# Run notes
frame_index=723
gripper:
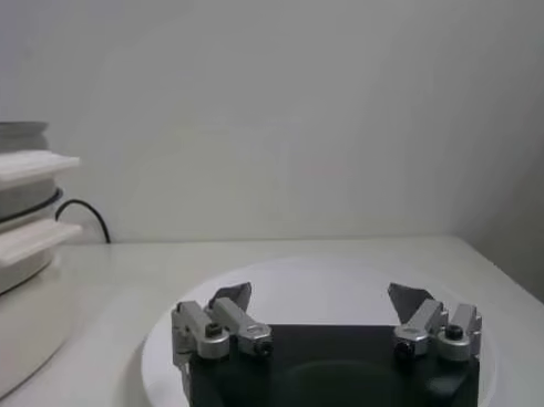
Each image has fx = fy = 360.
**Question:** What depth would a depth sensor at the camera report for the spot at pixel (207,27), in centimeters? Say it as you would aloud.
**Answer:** Fifty-seven centimetres

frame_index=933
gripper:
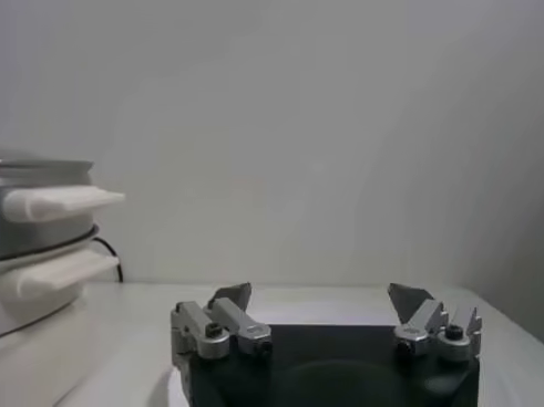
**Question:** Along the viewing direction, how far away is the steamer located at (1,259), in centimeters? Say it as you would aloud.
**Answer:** Twenty-eight centimetres

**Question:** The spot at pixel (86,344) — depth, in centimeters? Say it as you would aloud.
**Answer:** Thirty-eight centimetres

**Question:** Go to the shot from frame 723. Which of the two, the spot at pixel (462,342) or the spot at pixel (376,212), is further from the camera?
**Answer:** The spot at pixel (376,212)

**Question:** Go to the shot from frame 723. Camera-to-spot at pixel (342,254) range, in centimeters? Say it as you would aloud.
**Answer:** Fifty-six centimetres

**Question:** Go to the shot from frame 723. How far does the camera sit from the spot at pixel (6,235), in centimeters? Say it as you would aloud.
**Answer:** Twenty-nine centimetres

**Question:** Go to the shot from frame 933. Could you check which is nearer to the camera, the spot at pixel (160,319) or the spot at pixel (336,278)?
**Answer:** The spot at pixel (160,319)

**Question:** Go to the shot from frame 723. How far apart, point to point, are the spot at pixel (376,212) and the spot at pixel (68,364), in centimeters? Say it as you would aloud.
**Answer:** Forty-seven centimetres

